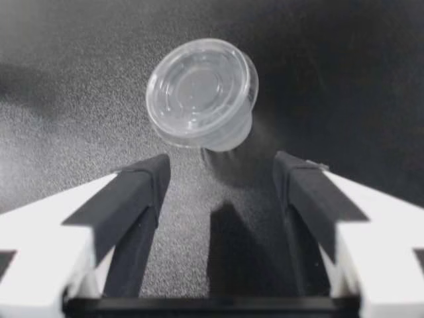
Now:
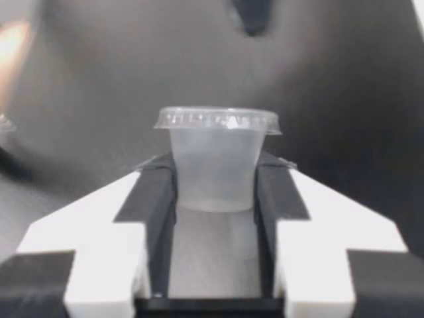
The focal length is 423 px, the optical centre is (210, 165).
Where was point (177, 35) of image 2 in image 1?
out of view
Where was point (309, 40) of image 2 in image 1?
out of view
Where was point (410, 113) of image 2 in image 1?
out of view
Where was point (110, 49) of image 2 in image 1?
out of view
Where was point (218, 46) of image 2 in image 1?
out of view
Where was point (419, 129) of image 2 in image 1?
out of view
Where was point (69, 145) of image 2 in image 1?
[11, 38]
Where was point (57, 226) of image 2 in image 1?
on the gripper
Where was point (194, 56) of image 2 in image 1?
out of view
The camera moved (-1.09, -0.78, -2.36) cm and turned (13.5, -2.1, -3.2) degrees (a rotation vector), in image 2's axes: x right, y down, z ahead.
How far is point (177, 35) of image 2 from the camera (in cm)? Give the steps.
In image 1: out of view, so can't triangulate
Depth by eye ≈ 32.7 cm
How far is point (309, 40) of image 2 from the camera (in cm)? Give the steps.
In image 1: out of view, so can't triangulate
Depth by eye ≈ 27.9 cm
